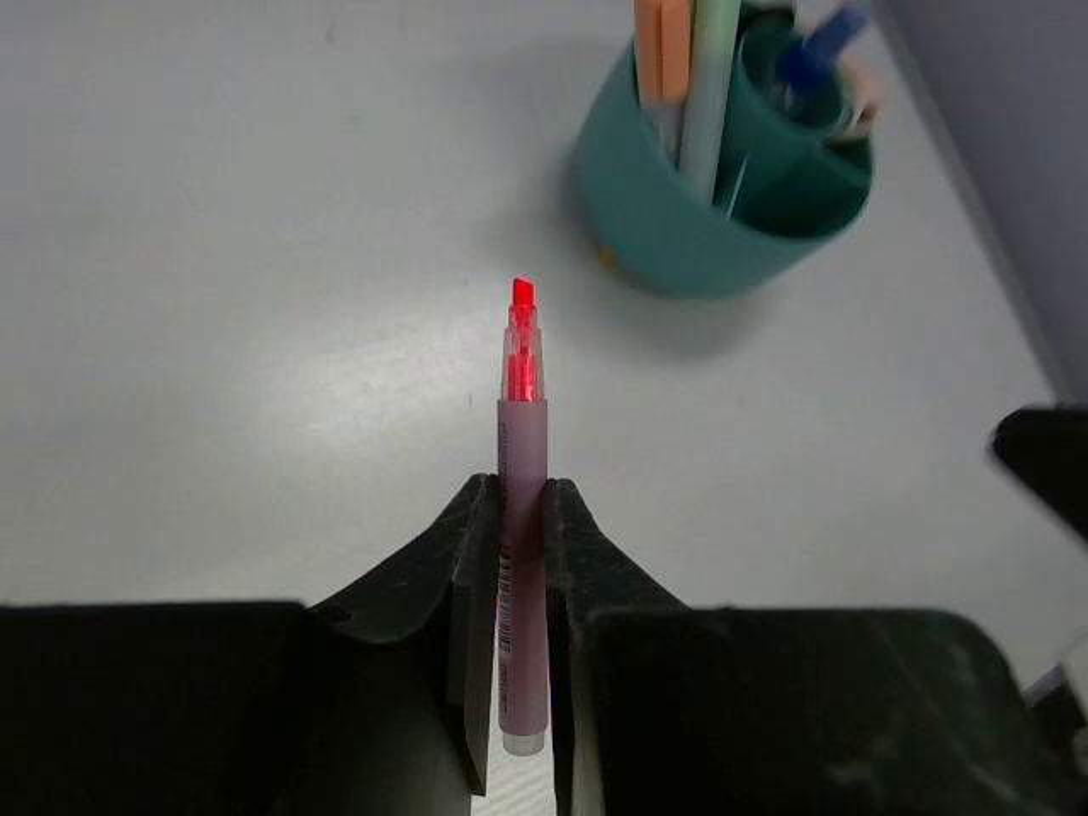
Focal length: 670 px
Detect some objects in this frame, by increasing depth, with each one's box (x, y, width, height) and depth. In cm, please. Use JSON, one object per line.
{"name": "orange highlighter", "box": [634, 0, 58, 165], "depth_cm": 27.5}
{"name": "light green pen", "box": [678, 0, 63, 202], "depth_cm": 29.3}
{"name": "blue marker", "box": [765, 0, 104, 117], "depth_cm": 29.6}
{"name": "teal pen holder", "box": [573, 19, 299, 279], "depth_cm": 36.3}

